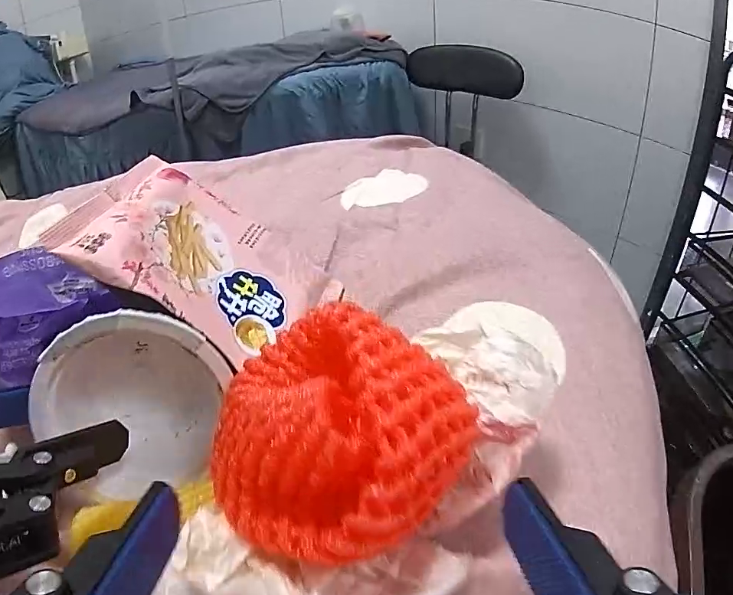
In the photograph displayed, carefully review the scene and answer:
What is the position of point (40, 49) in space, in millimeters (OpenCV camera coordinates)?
(-1758, -1477, 1895)

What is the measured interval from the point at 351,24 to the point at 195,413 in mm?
1424

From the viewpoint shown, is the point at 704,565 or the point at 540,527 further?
the point at 704,565

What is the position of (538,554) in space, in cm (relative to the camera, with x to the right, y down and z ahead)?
(3.8, 5.3, 8.5)

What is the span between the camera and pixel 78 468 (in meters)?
0.135

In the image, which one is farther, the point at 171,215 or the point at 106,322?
the point at 171,215

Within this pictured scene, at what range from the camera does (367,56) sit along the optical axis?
103.7cm

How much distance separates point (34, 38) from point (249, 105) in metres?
2.216

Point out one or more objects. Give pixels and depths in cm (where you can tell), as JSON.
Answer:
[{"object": "cup", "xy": [135, 397], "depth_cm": 18.1}, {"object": "orange-red foam fruit net", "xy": [341, 436]}, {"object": "pink foil snack bag", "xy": [181, 244], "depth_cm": 19.7}]

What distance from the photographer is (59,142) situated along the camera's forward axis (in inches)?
51.42

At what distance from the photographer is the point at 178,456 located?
0.608 ft

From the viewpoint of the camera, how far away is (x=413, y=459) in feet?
0.378

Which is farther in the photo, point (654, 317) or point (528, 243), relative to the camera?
point (654, 317)

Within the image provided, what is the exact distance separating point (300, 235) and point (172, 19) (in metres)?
2.054

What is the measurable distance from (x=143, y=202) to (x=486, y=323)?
6.74 inches

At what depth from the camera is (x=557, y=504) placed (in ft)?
0.495

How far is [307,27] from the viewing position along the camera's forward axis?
4.579ft

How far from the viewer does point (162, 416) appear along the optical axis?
0.610ft
